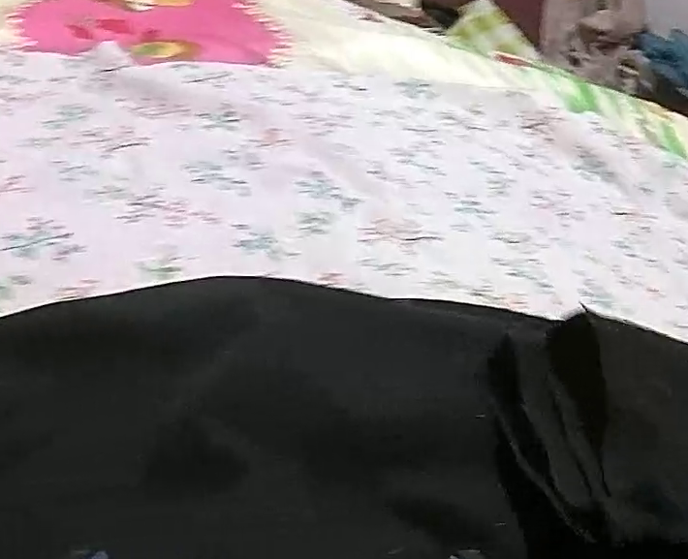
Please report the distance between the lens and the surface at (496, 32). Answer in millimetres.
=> 2027 millimeters
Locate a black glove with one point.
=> not found
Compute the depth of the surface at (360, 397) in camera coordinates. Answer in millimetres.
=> 273 millimeters
